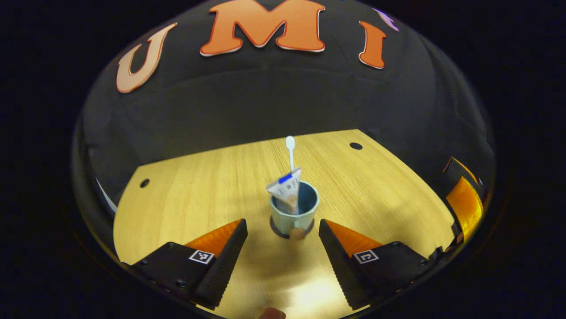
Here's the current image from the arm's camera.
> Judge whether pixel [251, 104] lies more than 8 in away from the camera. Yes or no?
Yes
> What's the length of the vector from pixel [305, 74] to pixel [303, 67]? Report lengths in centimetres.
Approximately 2.6 cm
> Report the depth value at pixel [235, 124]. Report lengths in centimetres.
Approximately 36.6 cm
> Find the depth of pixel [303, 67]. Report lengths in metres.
Approximately 0.280 m
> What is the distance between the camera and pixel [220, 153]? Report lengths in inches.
Approximately 16.9 in
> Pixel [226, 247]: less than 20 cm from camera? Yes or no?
Yes
